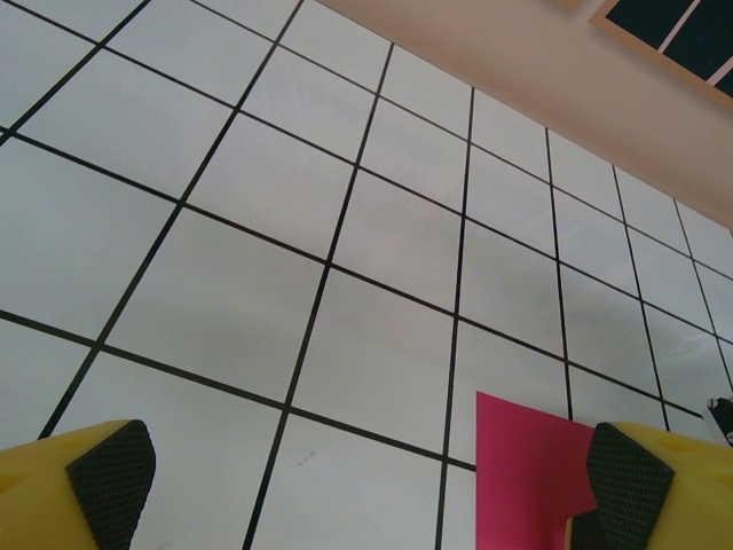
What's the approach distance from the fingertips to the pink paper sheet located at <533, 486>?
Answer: I'd say 13 centimeters.
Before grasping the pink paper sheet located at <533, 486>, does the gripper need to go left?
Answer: no
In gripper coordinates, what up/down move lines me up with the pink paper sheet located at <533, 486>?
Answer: It's 17 centimeters down in the gripper's frame.
